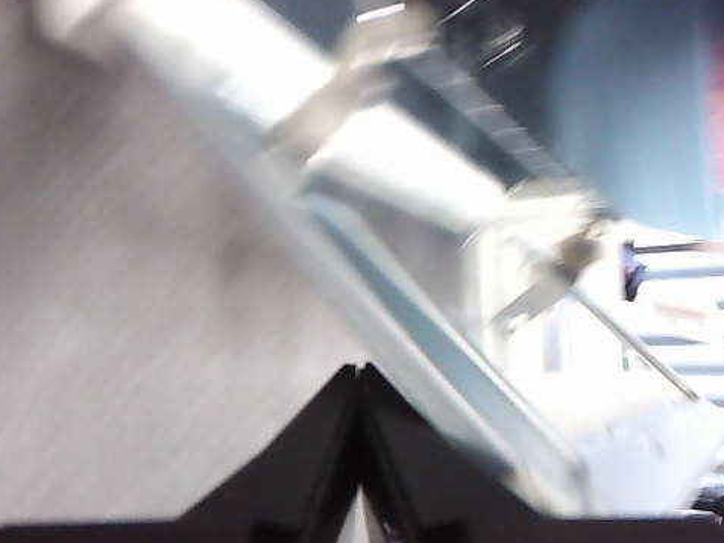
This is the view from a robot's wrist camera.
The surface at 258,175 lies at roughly 8.4 inches from the camera.
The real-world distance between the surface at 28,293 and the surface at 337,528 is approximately 5.0 inches.
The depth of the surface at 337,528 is 4.0 inches.
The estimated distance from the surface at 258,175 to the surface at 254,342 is 3.2 inches.
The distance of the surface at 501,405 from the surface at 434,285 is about 11.3 inches.
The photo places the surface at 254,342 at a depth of 10.6 inches.
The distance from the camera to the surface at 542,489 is 5.1 inches.
